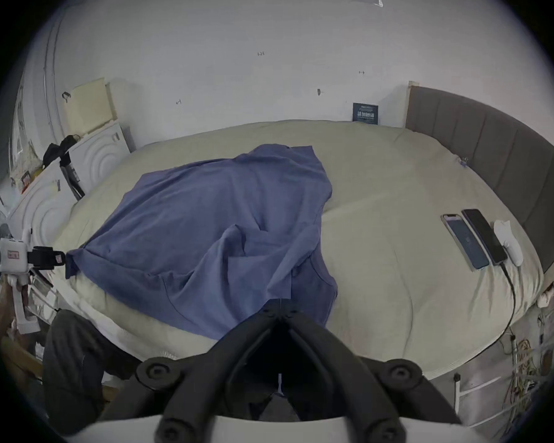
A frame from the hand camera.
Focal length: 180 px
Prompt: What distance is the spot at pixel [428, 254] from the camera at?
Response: 22 cm

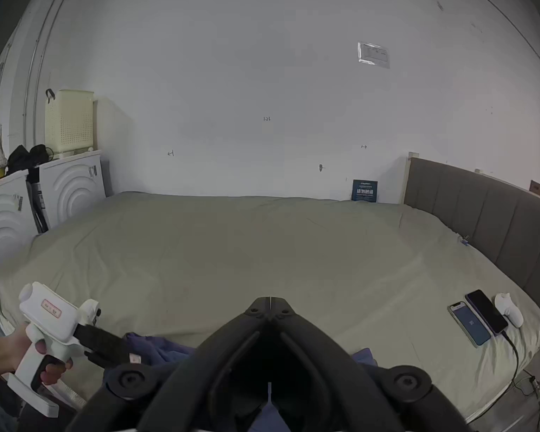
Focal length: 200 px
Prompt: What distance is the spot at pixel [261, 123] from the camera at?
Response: 110 cm

